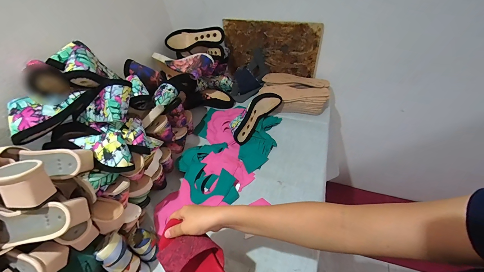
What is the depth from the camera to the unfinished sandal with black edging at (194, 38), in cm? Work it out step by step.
Edges: (164, 43), (224, 32)
Actual size across the view ≈ 23.8 cm
Apparent size = √((224 - 164)² + (43 - 32)²) = 61 px
Focal length ≈ 220 px
Depth = focal length · actual size / apparent size = 220 · 23.8 / 61 = 85.8 cm
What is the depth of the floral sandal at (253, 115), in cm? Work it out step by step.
Edges: (275, 93), (234, 139)
Actual size across the view ≈ 21.7 cm
Apparent size = √((275 - 234)² + (139 - 93)²) = 62 px
Depth = focal length · actual size / apparent size = 220 · 21.7 / 62 = 77.0 cm
